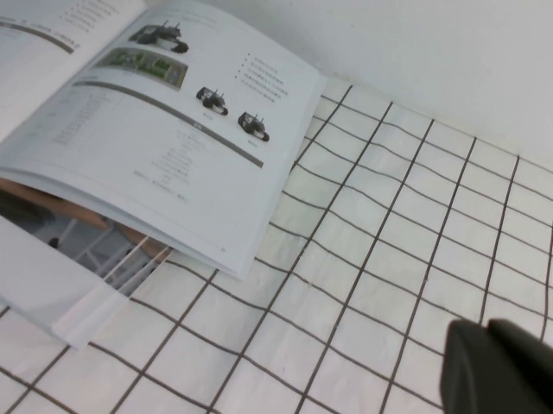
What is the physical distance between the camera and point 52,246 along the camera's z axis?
0.35 metres

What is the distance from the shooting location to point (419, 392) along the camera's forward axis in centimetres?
35.7

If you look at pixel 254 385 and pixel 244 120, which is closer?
pixel 254 385

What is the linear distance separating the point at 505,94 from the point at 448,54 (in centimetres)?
6.9

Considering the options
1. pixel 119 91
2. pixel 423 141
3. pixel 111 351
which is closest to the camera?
pixel 111 351

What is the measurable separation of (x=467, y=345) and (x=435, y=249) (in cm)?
35.5

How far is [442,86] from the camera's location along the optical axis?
536mm

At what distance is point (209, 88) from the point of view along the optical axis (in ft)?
1.51

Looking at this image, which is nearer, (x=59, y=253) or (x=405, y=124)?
(x=59, y=253)

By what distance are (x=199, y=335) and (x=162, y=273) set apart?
5.2 cm

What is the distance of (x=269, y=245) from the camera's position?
0.41 meters

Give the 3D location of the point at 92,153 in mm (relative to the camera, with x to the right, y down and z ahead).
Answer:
(-130, -47, 378)

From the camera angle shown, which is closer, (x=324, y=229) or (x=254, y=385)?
(x=254, y=385)

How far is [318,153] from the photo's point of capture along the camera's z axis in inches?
19.14

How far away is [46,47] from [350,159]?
0.926 ft

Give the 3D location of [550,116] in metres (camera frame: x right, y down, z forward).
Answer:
(0.269, -0.100, 0.515)

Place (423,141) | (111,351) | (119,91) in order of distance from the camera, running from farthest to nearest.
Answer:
(423,141), (119,91), (111,351)

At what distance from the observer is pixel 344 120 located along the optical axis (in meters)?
0.53

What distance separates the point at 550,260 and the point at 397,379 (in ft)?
0.68

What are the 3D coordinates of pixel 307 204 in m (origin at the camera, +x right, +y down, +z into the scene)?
(0.028, -0.012, 0.443)

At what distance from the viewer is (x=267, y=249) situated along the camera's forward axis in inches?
15.89

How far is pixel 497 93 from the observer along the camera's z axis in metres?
0.52

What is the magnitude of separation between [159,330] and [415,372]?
17.7 centimetres
